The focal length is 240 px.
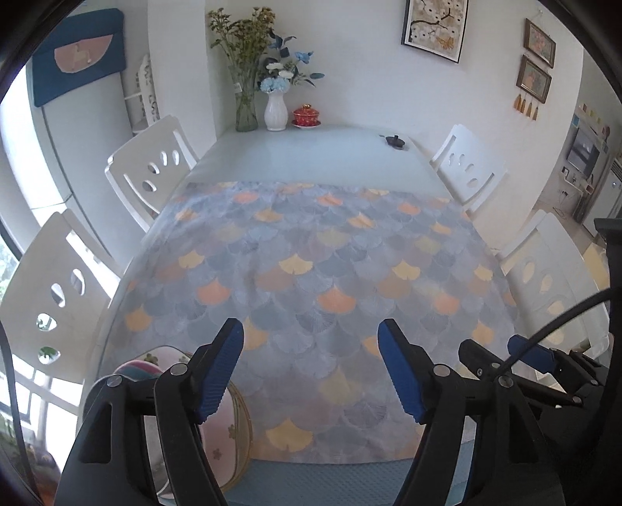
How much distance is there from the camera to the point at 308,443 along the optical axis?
22.4 centimetres

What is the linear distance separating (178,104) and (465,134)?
3.467 ft

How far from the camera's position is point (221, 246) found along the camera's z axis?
42.1cm

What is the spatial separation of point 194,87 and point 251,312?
79.6 centimetres

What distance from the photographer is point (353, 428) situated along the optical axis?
0.24 m

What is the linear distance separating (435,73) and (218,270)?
3.522ft

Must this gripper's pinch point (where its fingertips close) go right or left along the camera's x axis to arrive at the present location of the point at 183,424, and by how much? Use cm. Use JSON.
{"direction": "left", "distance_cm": 3.6}

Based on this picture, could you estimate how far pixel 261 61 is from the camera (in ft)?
2.17

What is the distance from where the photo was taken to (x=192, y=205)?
505mm

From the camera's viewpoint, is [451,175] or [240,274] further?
[451,175]

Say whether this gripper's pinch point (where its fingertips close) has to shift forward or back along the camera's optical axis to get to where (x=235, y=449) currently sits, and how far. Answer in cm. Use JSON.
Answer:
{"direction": "forward", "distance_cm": 4.8}

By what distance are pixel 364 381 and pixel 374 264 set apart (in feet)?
0.67

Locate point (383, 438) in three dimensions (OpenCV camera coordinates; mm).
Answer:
(93, 221, 226)

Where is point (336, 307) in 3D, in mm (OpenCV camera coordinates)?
(41, 71, 351)

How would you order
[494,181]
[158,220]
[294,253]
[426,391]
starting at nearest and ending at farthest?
1. [426,391]
2. [294,253]
3. [158,220]
4. [494,181]

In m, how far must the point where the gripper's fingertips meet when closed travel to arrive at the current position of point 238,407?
0.17

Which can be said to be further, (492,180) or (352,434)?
(492,180)

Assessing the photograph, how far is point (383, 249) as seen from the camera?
432 millimetres

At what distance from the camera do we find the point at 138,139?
1.544 feet

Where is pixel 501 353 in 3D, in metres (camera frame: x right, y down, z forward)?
(0.332, 0.161, 0.288)

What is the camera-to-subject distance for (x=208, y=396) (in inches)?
2.74

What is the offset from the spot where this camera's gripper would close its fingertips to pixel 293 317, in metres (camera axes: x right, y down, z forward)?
(-0.021, 0.048, 0.207)

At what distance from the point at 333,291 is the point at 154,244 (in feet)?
1.21

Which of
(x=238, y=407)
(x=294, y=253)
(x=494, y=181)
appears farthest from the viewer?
(x=494, y=181)

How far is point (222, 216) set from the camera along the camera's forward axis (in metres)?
0.48

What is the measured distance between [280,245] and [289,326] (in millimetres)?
157

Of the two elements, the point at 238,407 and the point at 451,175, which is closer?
the point at 238,407
